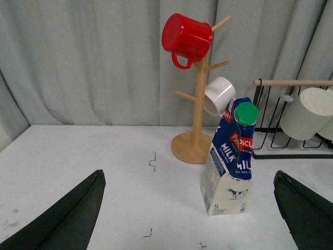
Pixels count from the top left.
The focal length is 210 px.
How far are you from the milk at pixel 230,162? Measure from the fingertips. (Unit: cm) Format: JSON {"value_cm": 23.9}
